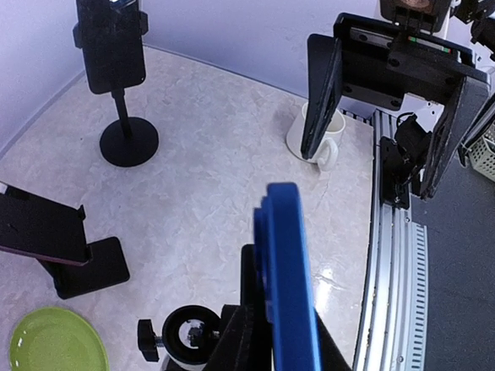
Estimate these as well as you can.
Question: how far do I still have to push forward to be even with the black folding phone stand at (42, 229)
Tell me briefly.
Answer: Roughly 12.1 centimetres.

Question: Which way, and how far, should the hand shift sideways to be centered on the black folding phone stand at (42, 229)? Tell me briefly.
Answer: Should be 22.7 centimetres left.

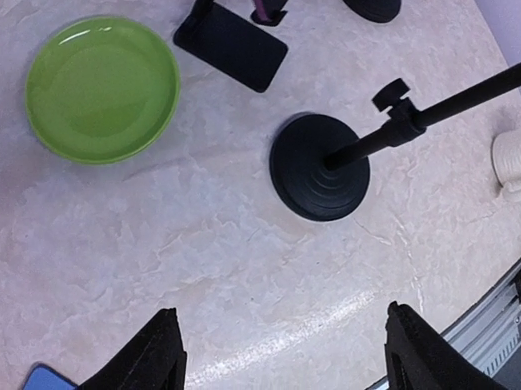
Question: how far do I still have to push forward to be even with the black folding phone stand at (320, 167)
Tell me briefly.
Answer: Roughly 24.5 centimetres.

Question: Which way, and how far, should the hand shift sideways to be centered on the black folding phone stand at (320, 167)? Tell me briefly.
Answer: Should be 4.0 centimetres right.

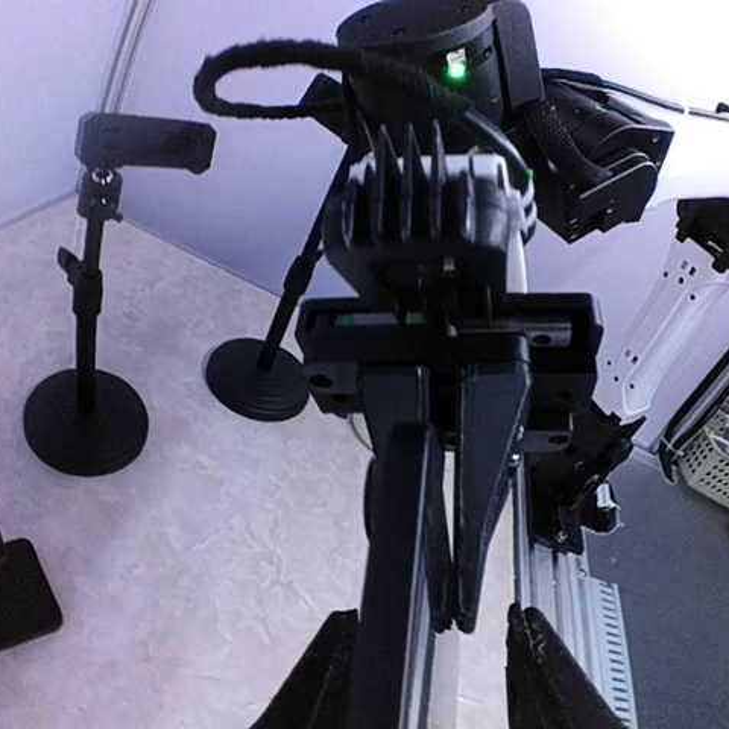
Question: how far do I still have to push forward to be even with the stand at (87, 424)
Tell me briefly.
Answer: Roughly 25.4 centimetres.

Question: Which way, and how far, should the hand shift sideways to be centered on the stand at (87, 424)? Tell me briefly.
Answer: Should be 27.6 centimetres left.

